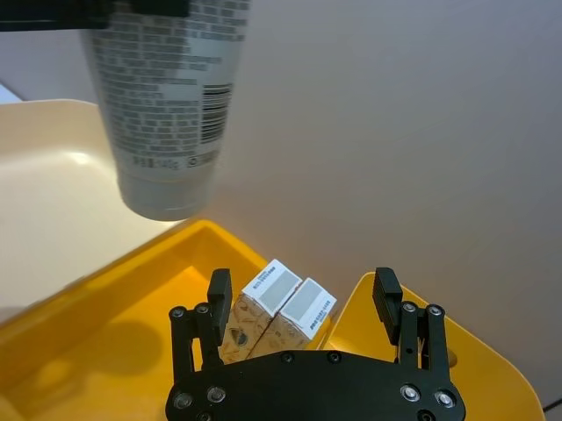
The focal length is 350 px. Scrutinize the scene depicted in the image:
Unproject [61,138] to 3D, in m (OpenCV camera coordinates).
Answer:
(-0.301, -0.099, 0.467)

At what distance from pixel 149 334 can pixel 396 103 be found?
0.32 meters

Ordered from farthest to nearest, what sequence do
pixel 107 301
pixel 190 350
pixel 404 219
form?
pixel 404 219, pixel 107 301, pixel 190 350

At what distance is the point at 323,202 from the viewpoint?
381mm

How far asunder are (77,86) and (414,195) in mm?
473

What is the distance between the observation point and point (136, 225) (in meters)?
0.44

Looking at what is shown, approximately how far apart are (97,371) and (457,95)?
0.39 meters

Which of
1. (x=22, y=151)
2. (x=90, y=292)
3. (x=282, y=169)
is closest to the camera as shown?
(x=90, y=292)

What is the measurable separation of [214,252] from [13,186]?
251 millimetres

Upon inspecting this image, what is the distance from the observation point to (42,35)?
47.8cm

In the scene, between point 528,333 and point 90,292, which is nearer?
point 90,292

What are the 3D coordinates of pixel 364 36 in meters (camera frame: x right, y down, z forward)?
(0.073, -0.155, 0.305)

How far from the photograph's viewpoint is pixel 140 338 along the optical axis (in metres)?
0.33

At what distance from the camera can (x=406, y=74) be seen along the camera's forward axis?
0.30 m

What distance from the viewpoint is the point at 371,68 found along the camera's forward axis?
313mm

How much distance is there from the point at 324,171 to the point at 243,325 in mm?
176

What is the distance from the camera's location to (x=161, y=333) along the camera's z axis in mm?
342

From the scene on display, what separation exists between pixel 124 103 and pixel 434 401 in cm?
15.2

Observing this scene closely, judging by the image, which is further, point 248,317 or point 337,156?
point 337,156

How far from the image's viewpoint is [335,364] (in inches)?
4.59

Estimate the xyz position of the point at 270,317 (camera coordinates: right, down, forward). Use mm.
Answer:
(-10, 89, 287)

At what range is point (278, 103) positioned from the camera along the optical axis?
364mm

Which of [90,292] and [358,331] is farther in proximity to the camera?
[358,331]
